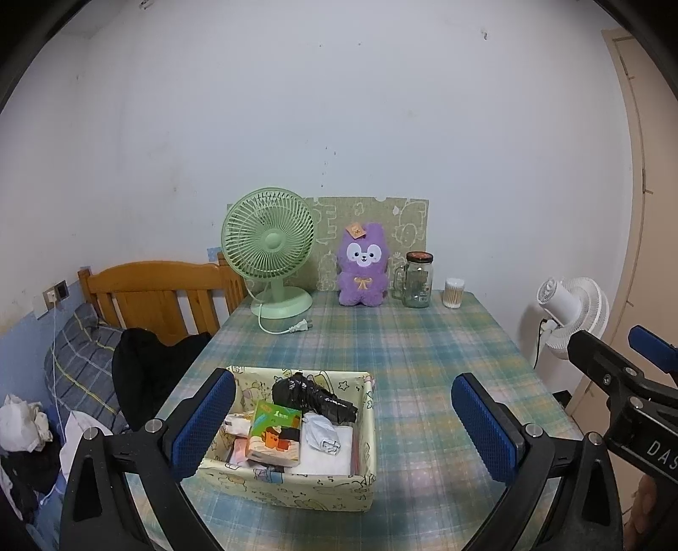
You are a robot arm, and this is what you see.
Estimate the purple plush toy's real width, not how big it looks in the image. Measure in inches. Around 5.0 inches, I'd say.
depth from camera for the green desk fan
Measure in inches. The depth is 20.4 inches.
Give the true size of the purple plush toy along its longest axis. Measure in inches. It measures roughly 7.1 inches.
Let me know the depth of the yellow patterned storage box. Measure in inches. It's about 7.6 inches away.
